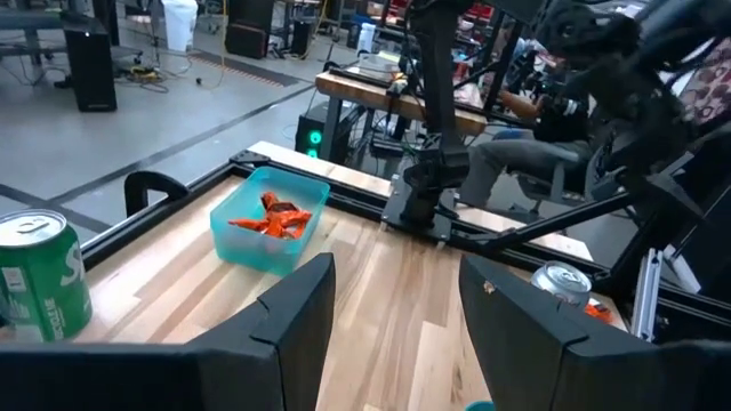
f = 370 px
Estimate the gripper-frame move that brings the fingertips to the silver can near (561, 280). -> Go 21.6cm to the right, 17.1cm down and 28.2cm forward.
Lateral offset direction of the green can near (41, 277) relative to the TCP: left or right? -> Left, judging by the image.
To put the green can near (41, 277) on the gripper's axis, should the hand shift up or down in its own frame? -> To aim directly at the green can near (41, 277), the end effector must shift, in its own frame, down.
